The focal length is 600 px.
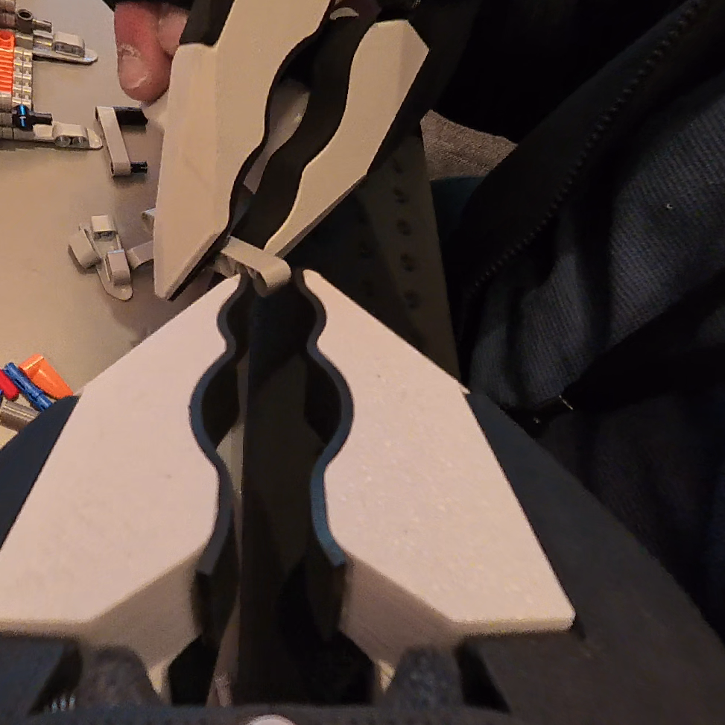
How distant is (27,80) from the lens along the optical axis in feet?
0.820

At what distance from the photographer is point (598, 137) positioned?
28.7 cm

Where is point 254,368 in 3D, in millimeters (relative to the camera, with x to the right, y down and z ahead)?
(-47, 1, 242)

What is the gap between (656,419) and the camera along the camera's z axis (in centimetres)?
25.4

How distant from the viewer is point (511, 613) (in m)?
0.068

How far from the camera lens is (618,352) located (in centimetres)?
26.3

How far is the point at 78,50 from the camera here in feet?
0.898

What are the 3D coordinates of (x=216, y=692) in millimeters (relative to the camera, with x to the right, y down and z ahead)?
(-50, 107, 195)

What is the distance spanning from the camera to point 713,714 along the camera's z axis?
0.063m

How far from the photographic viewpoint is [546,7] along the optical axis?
36.1 cm

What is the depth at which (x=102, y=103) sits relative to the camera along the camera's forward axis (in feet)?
0.897

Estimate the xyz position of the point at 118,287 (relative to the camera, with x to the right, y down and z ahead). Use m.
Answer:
(-0.104, -0.032, 0.235)
